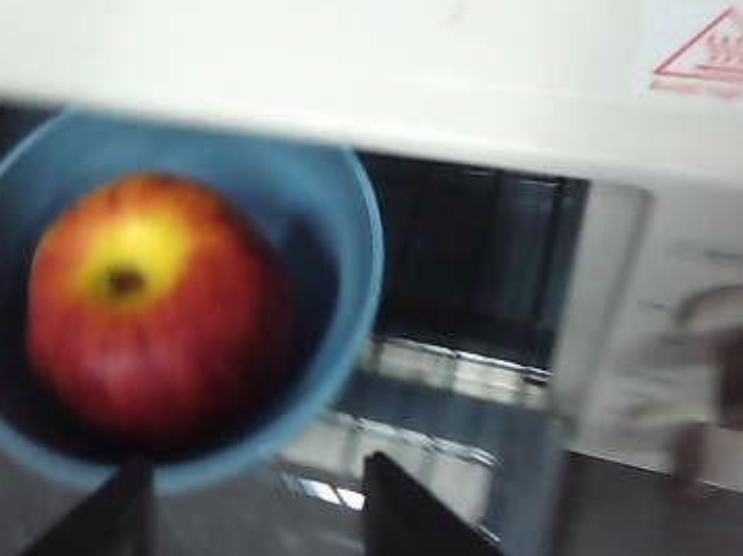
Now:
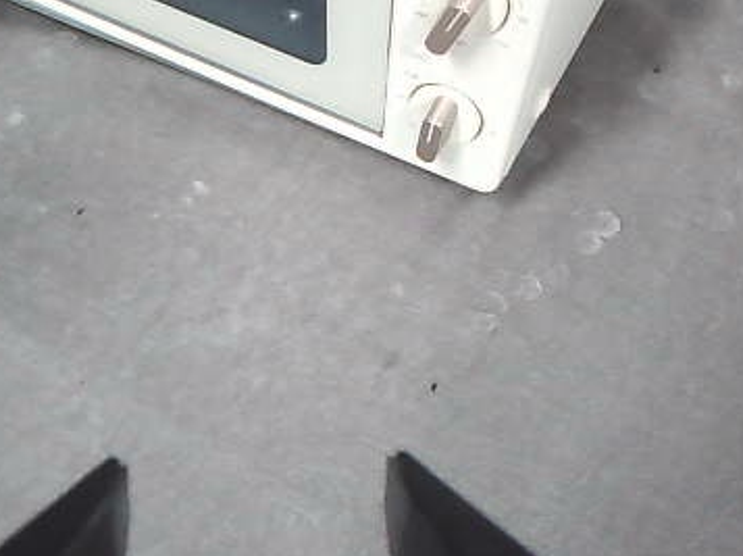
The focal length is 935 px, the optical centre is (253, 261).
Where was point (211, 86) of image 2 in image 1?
hidden
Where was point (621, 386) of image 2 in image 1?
out of view
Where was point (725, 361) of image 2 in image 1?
out of view
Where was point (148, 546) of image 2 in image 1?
out of view
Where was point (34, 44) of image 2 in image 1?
out of view
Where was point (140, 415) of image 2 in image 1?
out of view
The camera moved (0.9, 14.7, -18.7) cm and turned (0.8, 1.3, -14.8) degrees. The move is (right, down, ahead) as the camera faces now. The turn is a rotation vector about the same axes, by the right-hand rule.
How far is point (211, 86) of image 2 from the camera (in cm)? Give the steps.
Match in image 1: hidden, so can't triangulate
Estimated depth ≈ 55.8 cm
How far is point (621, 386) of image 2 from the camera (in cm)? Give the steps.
Match in image 1: out of view, so can't triangulate
Estimated depth ≈ 45.4 cm
